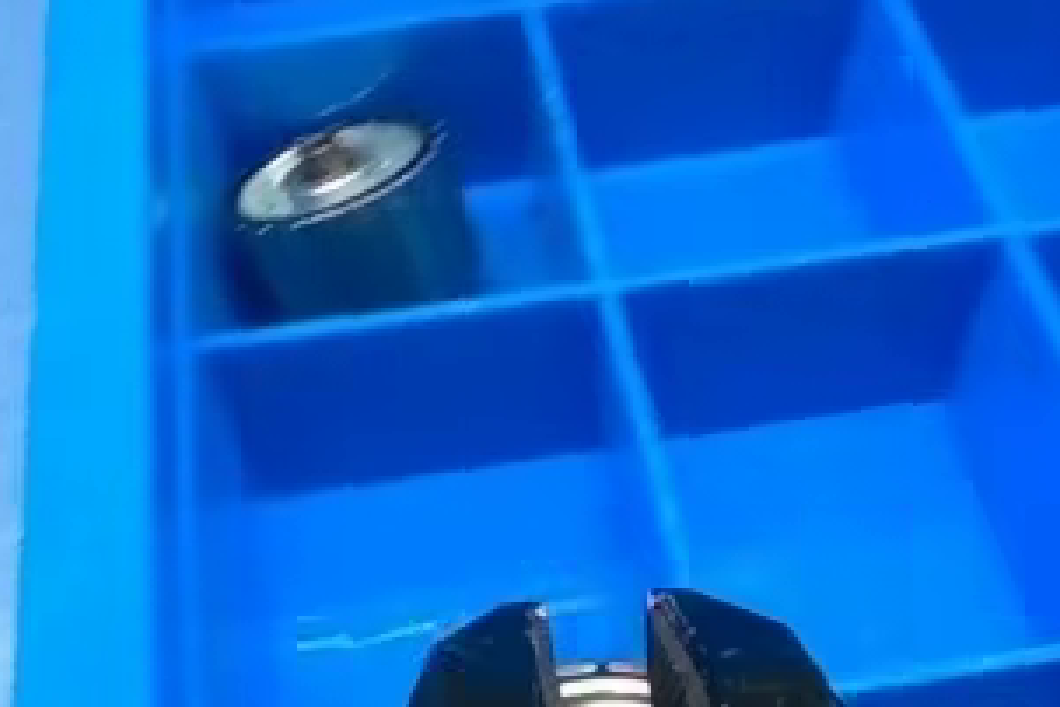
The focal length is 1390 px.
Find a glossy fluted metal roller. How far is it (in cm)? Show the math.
Pixel: (351, 222)
Endpoints: (235, 237), (463, 199)
Span in the image = √((463 - 235)² + (237 - 199)²) = 231 px
Physical span ≈ 3.2 cm
Distance from the camera = focal length × physical span / span in the image = 1390 × 3.2 / 231 = 19.3 cm
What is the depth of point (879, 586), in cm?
18.1
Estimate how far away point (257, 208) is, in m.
0.189
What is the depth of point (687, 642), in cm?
8.8
